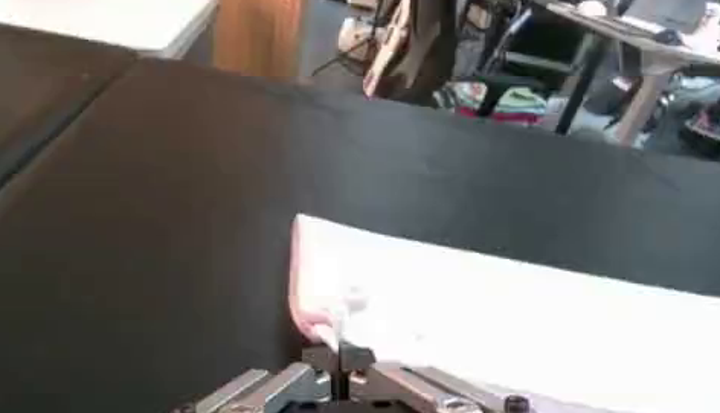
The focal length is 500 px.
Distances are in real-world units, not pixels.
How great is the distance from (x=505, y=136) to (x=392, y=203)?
180mm

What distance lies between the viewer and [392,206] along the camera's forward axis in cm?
35.4

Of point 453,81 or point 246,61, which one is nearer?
point 246,61

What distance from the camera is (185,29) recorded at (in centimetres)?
68.3

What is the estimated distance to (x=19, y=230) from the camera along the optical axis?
0.25 metres

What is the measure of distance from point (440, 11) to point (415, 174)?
1381 mm

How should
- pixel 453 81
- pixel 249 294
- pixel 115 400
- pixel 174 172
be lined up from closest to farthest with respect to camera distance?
pixel 115 400
pixel 249 294
pixel 174 172
pixel 453 81

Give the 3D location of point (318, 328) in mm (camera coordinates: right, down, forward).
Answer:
(-20, 58, 237)

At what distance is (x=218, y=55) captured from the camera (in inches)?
46.00

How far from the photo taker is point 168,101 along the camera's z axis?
433 millimetres

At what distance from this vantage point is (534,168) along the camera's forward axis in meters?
0.44

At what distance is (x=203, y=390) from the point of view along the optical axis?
0.20 metres

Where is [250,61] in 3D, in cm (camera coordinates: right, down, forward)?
(-25.0, -32.8, 114.3)

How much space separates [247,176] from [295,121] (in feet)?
0.35

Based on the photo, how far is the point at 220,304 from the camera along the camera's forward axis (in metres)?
0.24

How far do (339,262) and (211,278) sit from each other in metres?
0.07

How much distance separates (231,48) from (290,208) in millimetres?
934

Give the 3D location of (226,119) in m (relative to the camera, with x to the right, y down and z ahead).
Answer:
(-0.114, -0.073, 0.422)

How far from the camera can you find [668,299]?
315 mm

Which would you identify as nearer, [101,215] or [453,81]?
[101,215]

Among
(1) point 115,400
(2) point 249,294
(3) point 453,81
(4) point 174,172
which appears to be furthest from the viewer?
(3) point 453,81

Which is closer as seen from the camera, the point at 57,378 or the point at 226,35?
the point at 57,378

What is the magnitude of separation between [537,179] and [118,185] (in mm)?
317
